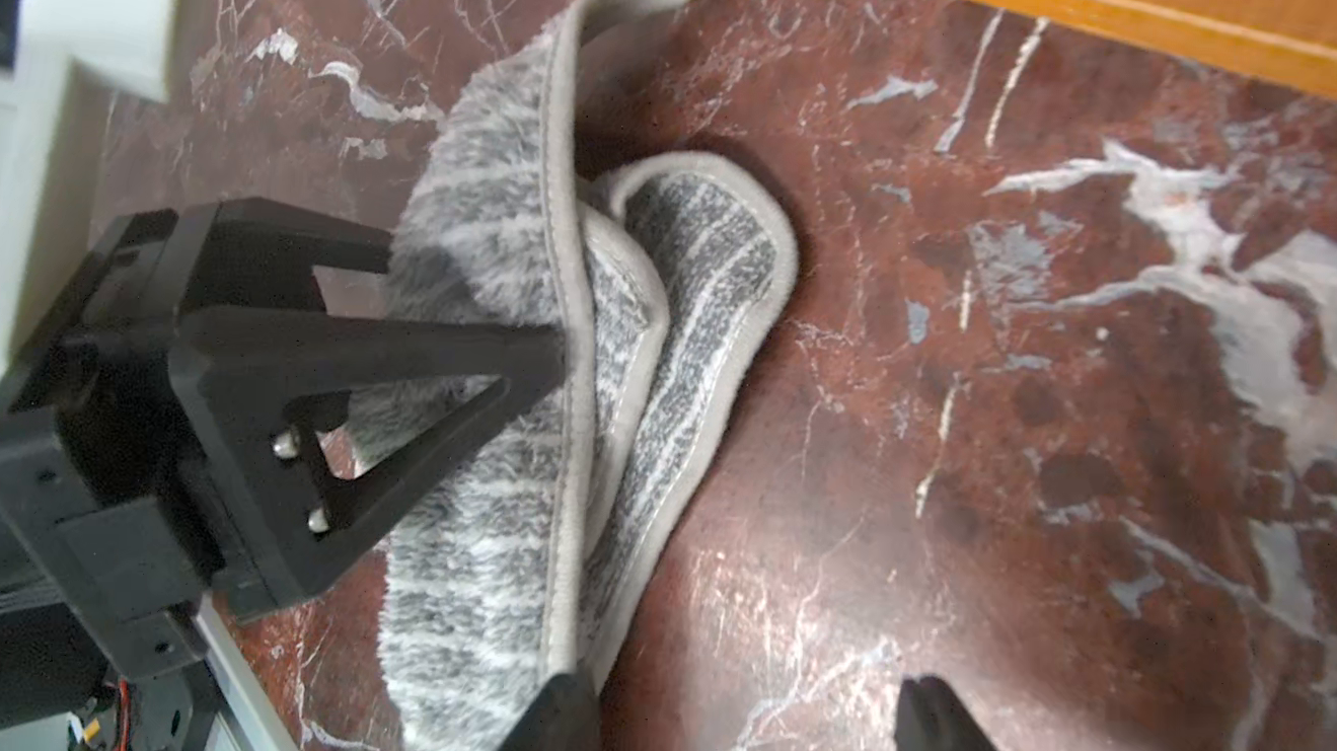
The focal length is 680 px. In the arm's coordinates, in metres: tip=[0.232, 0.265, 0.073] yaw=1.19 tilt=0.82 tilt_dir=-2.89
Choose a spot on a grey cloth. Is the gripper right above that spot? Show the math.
Grey cloth: at (658, 271)
Spot straight below the gripper: (906, 604)
Error right in the picture ≈ -0.064 m
Error up in the picture ≈ 0.076 m
Picture right, in the arm's axes = (cos(yaw), sin(yaw)) = (cos(1.19), sin(1.19)) = (0.372, 0.928)
Picture up, in the arm's axes = (-sin(yaw), cos(yaw)) = (-0.928, 0.372)
Move = error right × picture right + error up × picture up = -0.064 × (0.372, 0.928) + 0.076 × (-0.928, 0.372) = (-0.094, -0.031) m
Goal = tip + move = (0.232, 0.265) + (-0.094, -0.031) = (0.138, 0.234) m
Distance to move = √((-0.094)² + (-0.031)²) = 0.099 m
Lined up (within 0.02 m)? 0.099 ≥ 0.02, so no
